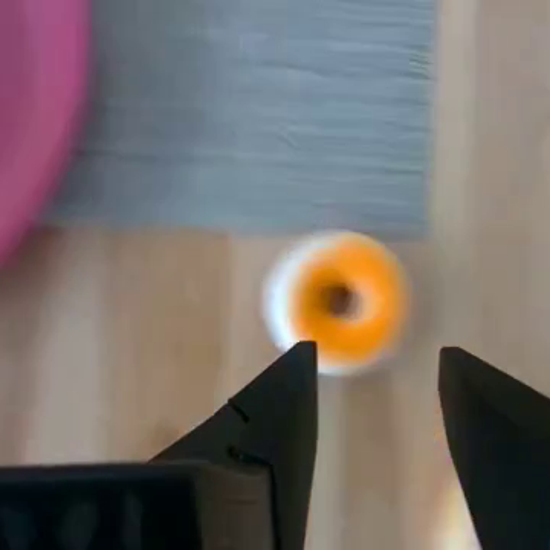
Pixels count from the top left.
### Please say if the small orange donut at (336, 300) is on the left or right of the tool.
Left

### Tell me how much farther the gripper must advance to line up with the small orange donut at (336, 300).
7.3 centimetres

